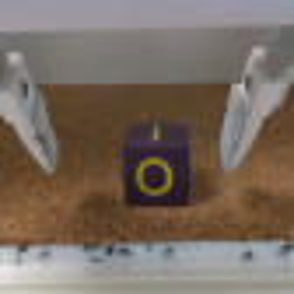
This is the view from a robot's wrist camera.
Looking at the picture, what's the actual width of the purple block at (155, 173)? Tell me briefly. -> In reality, the purple block at (155, 173) is 3 centimetres wide.
